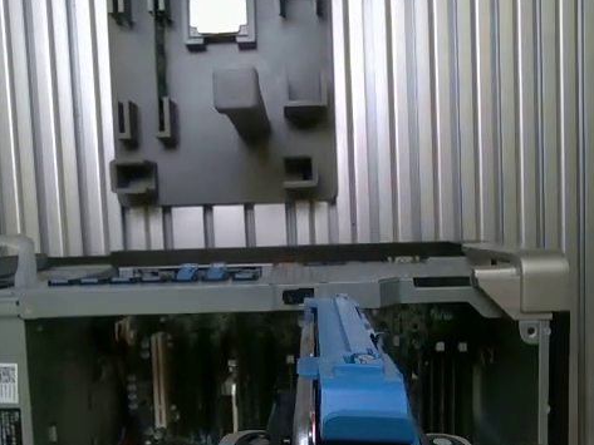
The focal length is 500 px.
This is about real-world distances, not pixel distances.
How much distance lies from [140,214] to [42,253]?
97mm

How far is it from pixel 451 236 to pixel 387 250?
2.71 inches

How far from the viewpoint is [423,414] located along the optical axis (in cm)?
45.1

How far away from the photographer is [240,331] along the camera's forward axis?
1.488ft

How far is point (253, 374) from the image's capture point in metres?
0.45

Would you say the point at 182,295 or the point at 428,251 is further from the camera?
the point at 428,251

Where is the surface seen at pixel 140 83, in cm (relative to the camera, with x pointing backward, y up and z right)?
(-46.2, 12.6, -14.3)

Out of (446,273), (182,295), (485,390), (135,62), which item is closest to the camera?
(182,295)

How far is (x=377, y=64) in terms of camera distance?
0.47 metres

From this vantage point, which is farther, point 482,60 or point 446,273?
point 482,60

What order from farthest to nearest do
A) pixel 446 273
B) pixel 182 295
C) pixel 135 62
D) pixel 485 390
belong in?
pixel 135 62, pixel 485 390, pixel 446 273, pixel 182 295

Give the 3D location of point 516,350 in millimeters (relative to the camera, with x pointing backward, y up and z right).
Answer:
(-356, -94, 161)

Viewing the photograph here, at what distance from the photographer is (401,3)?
1.559ft

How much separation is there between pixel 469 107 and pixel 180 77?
0.27m

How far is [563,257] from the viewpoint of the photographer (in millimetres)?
309

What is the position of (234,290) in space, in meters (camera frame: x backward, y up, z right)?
(-0.301, -0.041, -0.038)

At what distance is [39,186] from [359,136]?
11.90 inches

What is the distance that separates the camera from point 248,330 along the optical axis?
0.45 meters

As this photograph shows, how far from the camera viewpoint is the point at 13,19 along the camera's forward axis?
47.2 cm

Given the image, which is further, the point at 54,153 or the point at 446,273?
the point at 54,153

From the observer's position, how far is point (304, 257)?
0.45m

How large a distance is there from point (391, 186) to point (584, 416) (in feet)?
1.00

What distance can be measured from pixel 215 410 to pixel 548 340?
294 mm
